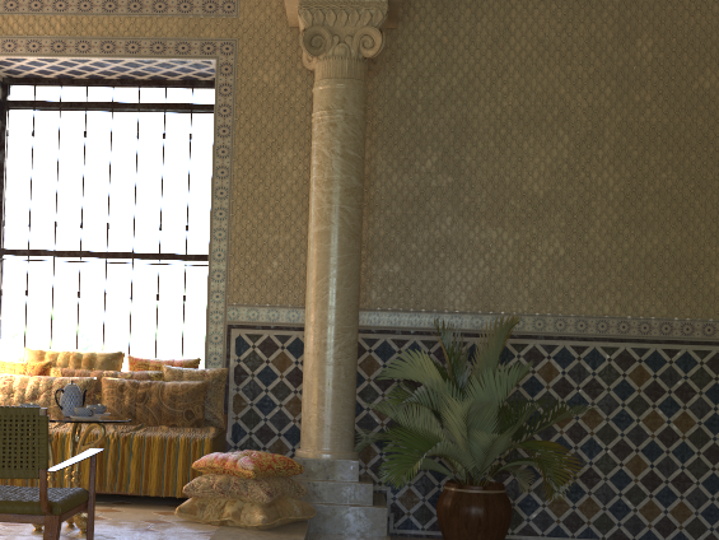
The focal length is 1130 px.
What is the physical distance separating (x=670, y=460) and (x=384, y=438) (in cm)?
312

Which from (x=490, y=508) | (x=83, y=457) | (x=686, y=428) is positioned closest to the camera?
(x=83, y=457)

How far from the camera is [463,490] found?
1112 cm

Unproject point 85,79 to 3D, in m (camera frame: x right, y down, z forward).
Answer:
(-3.40, -2.37, 13.95)

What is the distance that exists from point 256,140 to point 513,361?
3.82m

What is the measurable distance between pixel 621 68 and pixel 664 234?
1.91 meters

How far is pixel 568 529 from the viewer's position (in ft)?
41.3

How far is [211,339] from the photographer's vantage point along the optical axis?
12732 millimetres

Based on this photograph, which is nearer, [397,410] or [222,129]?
[397,410]

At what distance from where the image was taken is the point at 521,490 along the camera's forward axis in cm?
1215

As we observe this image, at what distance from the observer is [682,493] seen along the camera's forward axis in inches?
498

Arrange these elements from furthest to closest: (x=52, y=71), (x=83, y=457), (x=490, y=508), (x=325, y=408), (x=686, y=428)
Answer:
1. (x=52, y=71)
2. (x=686, y=428)
3. (x=325, y=408)
4. (x=490, y=508)
5. (x=83, y=457)

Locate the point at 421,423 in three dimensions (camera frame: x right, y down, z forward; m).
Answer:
(0.62, 1.54, 11.31)

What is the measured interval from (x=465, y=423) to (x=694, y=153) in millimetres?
4200

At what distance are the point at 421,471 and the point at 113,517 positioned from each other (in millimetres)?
3792

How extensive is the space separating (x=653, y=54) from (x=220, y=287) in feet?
17.9

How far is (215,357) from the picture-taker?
12.7 meters

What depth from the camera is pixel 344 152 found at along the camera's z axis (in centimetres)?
1201

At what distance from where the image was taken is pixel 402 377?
11.7 meters

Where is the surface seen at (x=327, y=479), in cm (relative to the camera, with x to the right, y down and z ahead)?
(-33, 218, 1164)

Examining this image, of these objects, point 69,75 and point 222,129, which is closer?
point 222,129

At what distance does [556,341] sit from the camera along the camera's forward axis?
12768 millimetres
